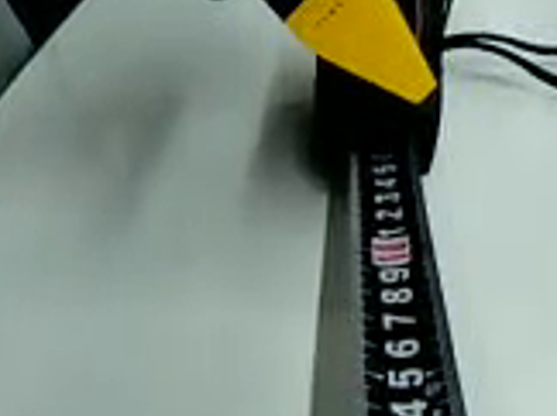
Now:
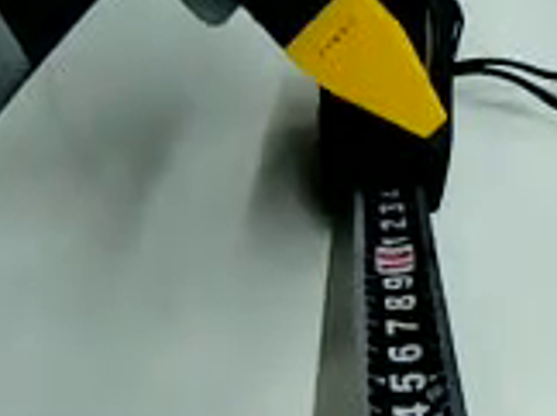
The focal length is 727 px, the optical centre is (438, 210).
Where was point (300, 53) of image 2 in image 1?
[299, 24]
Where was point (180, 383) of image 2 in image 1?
[184, 344]
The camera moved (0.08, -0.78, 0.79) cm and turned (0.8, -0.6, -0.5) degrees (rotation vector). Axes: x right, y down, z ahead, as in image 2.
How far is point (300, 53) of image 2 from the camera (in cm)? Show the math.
Match in image 1: (299, 24)
Lens distortion: too large to triangulate
Depth by eye ≈ 21.8 cm
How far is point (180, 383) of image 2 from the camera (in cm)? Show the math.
Match in image 1: (184, 344)
Lens distortion: too large to triangulate
Depth by eye ≈ 19.6 cm
